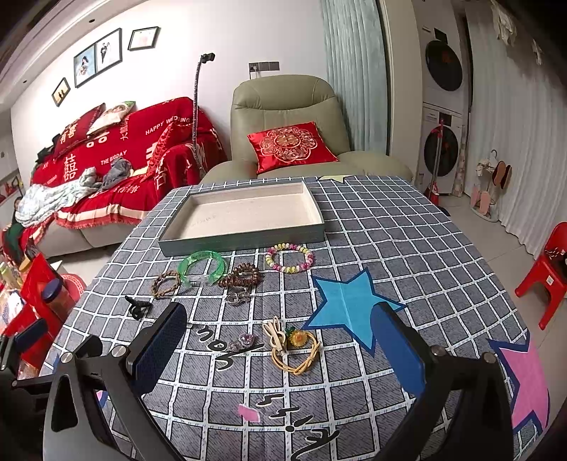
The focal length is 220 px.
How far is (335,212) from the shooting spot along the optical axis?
0.443m

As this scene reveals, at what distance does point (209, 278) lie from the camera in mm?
299

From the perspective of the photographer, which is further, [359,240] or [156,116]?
[156,116]

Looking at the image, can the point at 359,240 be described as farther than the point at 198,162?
No

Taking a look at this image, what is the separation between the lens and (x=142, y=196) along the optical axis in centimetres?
102.8

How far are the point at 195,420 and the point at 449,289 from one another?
35.9 centimetres

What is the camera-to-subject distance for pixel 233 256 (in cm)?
35.0

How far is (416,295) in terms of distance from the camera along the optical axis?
0.246 metres

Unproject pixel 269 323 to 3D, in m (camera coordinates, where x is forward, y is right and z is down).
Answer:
(0.237, -0.010, 0.093)

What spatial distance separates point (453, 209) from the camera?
1.541 metres

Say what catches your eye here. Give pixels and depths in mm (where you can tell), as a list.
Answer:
- pink star (526, 383)
- blue star (349, 307): 250 mm
- braided bracelet (166, 283)
- bead bracelet (290, 257)
- empty grey tray (245, 237): 344 mm
- green bangle (203, 268)

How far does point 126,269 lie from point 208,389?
0.961 feet

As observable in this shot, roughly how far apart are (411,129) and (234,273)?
1.435m

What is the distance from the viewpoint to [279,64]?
1.406 meters

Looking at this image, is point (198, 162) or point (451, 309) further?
point (198, 162)

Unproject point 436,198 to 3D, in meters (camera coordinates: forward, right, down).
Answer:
(1.359, 1.248, -0.344)

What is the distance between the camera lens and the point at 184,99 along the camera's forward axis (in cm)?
134.2

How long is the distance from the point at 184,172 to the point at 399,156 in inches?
50.88
